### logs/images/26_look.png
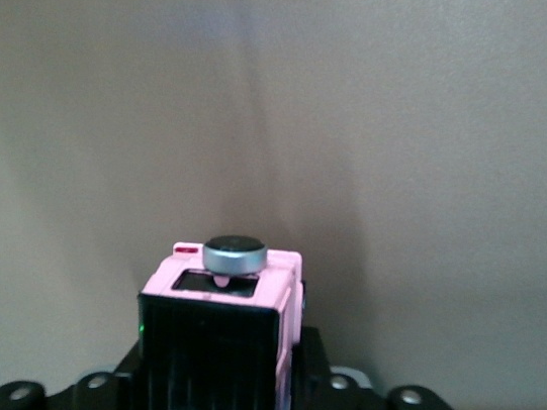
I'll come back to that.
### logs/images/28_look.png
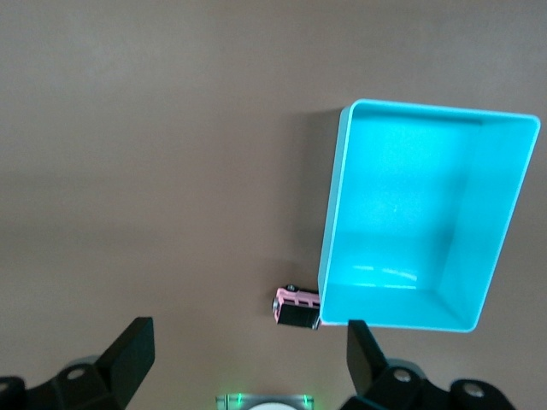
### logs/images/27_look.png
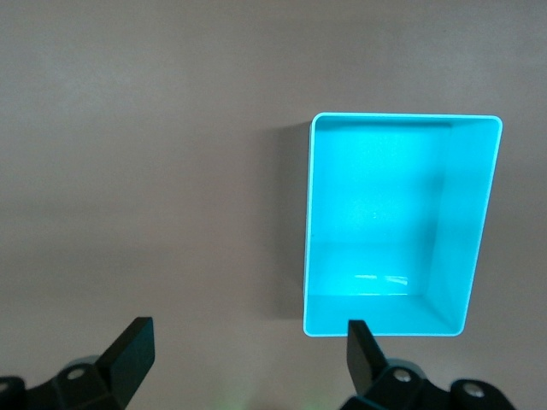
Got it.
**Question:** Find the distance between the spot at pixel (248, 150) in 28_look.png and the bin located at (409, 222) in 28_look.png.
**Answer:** Roughly 11.5 in

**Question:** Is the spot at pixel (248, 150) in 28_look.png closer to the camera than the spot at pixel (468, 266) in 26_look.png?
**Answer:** No

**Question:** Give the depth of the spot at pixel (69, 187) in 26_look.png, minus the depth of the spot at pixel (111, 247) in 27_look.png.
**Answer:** -15.5 in

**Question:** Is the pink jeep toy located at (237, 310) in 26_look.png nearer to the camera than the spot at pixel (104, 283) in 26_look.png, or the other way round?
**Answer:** The pink jeep toy located at (237, 310) in 26_look.png

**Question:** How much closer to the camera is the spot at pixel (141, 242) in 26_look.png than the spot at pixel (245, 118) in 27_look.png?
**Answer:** 13.4 in

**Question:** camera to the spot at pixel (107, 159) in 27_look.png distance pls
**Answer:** Roughly 20.2 in

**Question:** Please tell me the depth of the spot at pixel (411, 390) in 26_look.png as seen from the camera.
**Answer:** Roughly 4.3 in

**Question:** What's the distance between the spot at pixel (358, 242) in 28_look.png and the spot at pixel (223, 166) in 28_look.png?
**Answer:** Roughly 10.2 in

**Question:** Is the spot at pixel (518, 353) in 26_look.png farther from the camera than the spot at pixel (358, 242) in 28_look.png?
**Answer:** No

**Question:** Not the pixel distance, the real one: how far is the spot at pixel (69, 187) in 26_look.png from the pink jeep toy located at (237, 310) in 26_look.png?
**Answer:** Roughly 3.8 in

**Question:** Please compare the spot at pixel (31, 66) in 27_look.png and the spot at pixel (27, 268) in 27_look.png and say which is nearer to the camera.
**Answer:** The spot at pixel (31, 66) in 27_look.png

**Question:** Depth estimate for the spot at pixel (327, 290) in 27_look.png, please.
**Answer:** Roughly 22.8 in

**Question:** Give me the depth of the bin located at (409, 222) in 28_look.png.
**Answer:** Roughly 21.7 in

